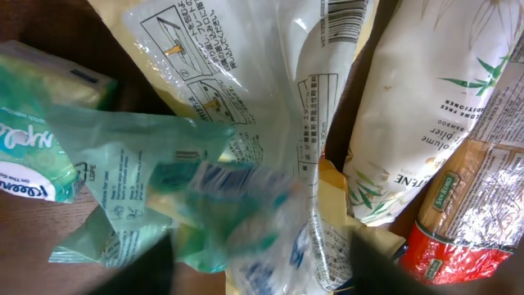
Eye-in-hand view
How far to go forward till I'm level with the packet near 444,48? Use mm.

72

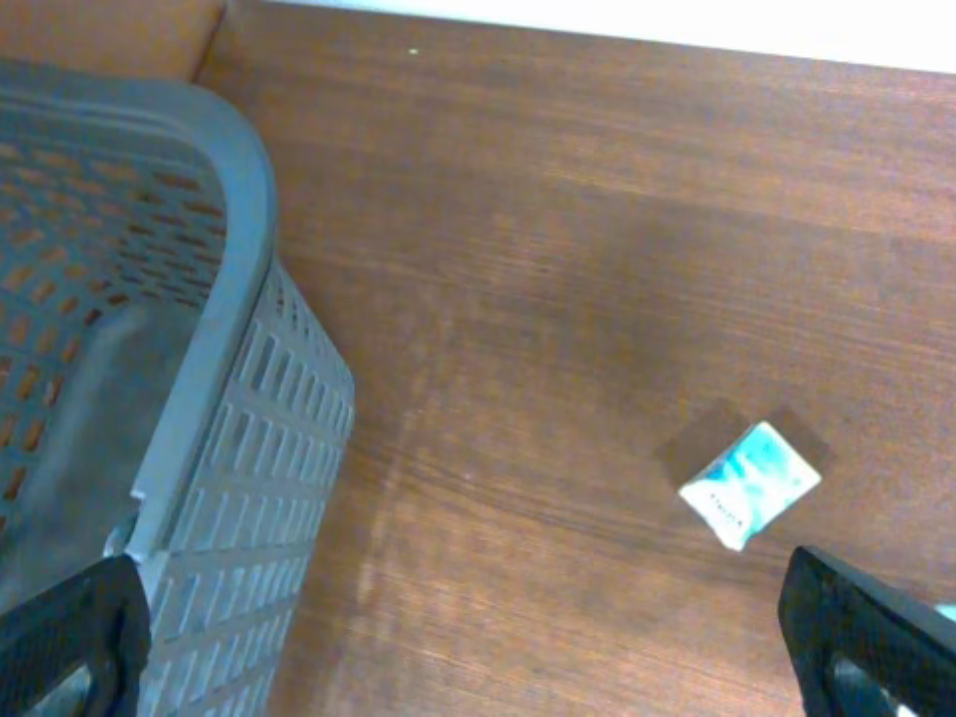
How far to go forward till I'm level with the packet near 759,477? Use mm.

274

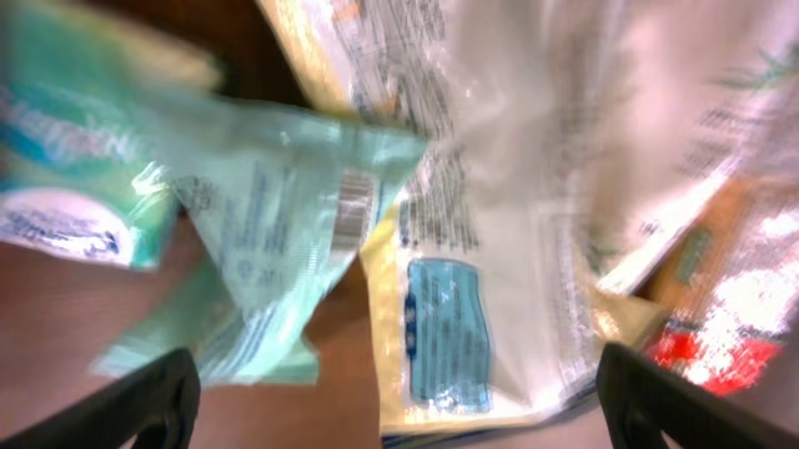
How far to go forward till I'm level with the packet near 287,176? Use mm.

41

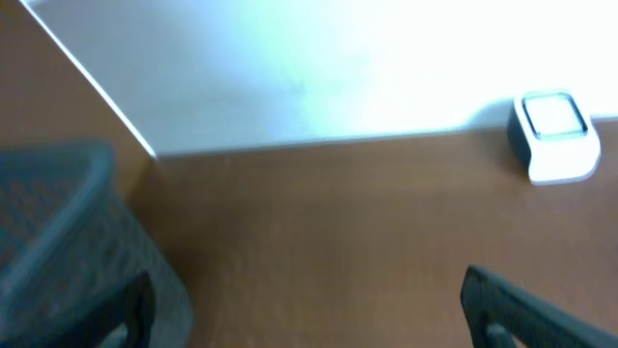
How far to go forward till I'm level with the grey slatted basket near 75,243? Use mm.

119

